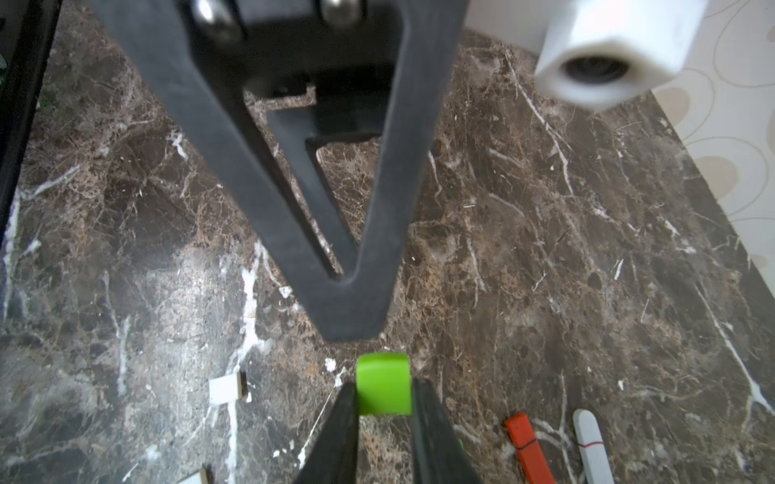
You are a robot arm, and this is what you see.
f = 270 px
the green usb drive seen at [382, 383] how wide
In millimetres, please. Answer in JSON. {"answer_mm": 18}
